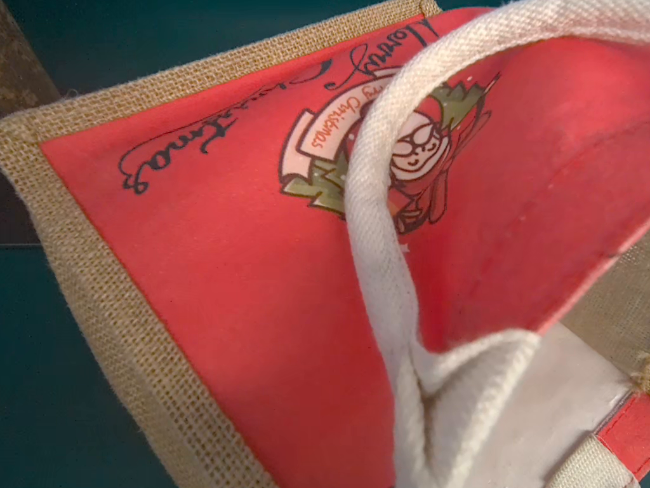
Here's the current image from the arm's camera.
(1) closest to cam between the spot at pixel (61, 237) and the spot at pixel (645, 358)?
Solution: The spot at pixel (61, 237).
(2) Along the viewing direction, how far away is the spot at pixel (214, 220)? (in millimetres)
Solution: 148 mm.
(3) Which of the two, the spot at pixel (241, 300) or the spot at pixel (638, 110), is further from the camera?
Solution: The spot at pixel (241, 300).
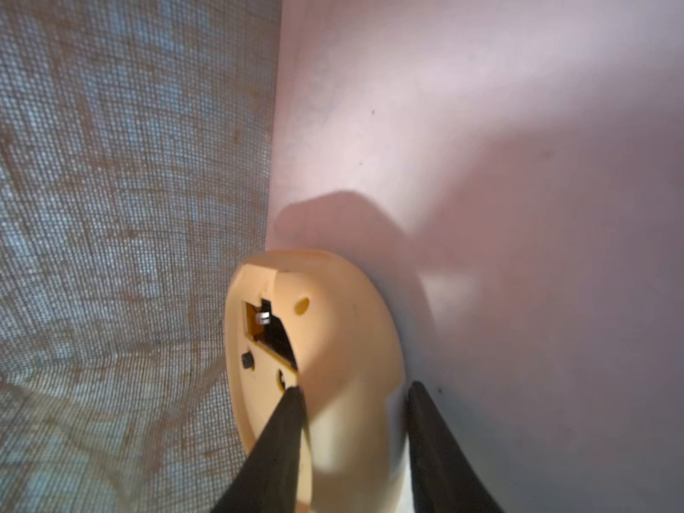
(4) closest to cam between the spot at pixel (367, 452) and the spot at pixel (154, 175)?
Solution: The spot at pixel (367, 452).
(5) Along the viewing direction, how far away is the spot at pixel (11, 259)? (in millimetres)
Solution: 139 mm.
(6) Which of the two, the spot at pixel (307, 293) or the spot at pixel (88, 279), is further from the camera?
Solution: The spot at pixel (88, 279).
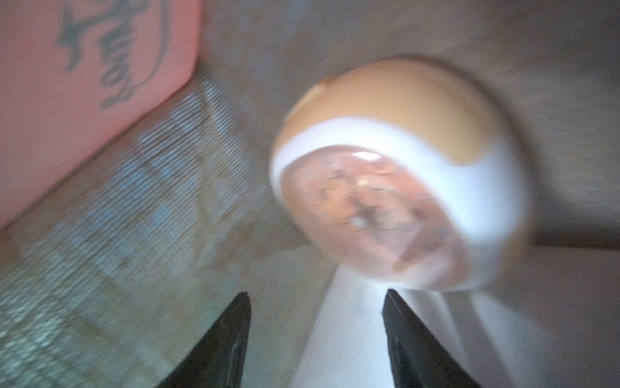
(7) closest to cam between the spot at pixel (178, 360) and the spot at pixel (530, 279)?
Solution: The spot at pixel (530, 279).
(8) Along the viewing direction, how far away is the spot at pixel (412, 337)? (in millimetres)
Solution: 70 mm.
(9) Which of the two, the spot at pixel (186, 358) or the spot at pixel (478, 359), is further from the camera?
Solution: The spot at pixel (478, 359).
